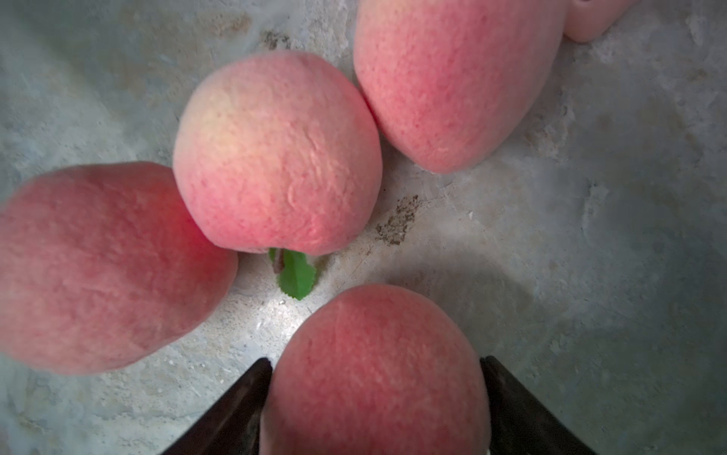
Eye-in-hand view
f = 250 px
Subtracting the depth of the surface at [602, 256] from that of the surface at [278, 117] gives -46 millimetres.
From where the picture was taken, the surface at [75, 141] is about 160 millimetres away.
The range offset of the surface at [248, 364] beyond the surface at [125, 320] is 54 millimetres.
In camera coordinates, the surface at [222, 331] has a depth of 139 millimetres.
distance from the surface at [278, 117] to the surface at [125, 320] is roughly 79 millimetres
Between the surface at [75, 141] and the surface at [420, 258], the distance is 222 millimetres.
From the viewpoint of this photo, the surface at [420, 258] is 129 millimetres away.
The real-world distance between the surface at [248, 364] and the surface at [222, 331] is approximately 22 millimetres.
